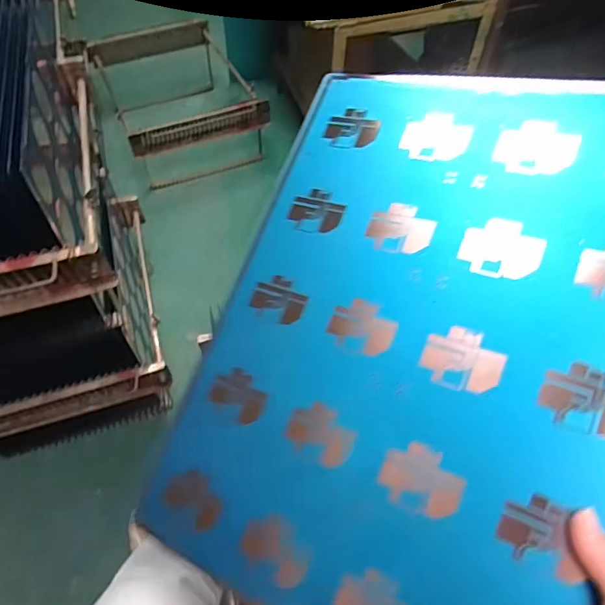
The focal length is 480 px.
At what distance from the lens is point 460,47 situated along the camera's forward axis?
1430 mm

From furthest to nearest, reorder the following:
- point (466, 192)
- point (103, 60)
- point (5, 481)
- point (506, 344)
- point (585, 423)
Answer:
1. point (103, 60)
2. point (5, 481)
3. point (466, 192)
4. point (506, 344)
5. point (585, 423)

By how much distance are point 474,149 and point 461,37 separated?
1.27 meters

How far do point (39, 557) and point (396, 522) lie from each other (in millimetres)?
857

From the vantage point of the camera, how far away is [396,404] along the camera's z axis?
34.5cm

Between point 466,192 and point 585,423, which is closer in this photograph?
point 585,423

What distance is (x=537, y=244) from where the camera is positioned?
0.34 metres

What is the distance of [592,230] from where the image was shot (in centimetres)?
32.9

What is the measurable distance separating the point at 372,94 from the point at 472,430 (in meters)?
0.31

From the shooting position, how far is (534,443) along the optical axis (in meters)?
0.30

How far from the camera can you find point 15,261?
579 millimetres

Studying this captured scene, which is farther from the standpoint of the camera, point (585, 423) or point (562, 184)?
point (562, 184)

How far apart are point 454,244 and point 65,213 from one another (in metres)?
0.54

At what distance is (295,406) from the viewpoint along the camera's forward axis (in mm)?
375

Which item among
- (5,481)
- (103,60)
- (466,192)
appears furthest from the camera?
(103,60)

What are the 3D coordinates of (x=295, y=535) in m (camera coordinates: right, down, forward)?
(-0.005, 0.168, 0.345)

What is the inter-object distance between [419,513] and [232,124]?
1.26 meters

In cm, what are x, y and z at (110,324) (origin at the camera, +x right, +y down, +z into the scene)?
(-31.1, 3.5, 77.1)

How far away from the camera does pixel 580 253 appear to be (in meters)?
0.33

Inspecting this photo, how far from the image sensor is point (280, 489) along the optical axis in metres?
0.36

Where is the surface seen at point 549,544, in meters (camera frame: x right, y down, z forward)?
(0.147, 0.144, 0.284)

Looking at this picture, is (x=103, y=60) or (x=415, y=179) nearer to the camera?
(x=415, y=179)

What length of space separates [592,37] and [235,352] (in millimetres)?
1729
